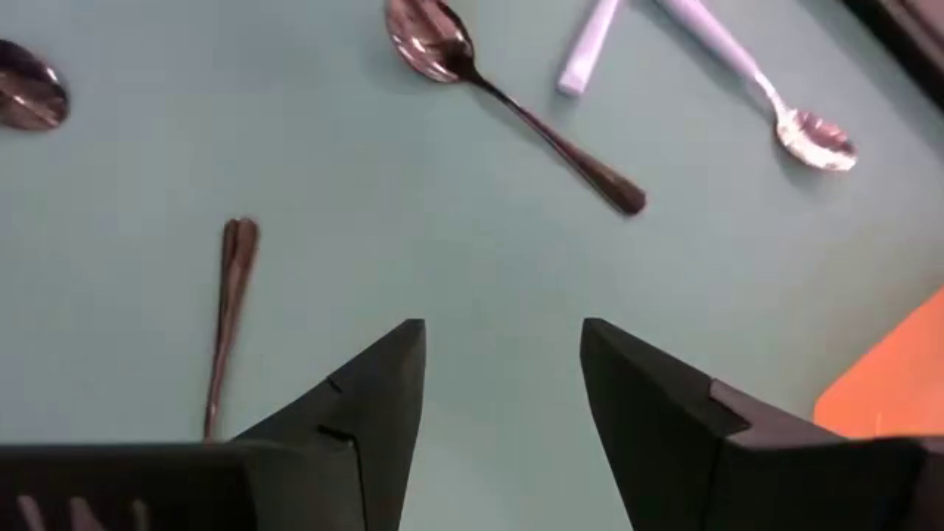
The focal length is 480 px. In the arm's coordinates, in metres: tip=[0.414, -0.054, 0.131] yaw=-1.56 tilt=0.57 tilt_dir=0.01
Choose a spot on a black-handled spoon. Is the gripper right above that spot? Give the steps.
Black-handled spoon: pixel (511, 103)
Where the gripper would land: (492, 357)
Gap right in the image: about 0.010 m
Gap up in the image: about 0.135 m
Image right, in the arm's axes = (cos(yaw), sin(yaw)) = (cos(-1.56), sin(-1.56)) = (0.011, -1.000)
Image up, in the arm's axes = (-sin(yaw), cos(yaw)) = (1.000, 0.011)
Move = gap right * image right + gap up * image up = 0.010 * (0.011, -1.000) + 0.135 * (1.000, 0.011) = (0.135, -0.009) m
Target = tip + move = (0.414, -0.054) + (0.135, -0.009) = (0.549, -0.063) m
Length of the move = sqrt(0.135^2 + (-0.009)^2) = 0.135 m
Lined up (within 0.02 m)? 0.135 >= 0.02, so no
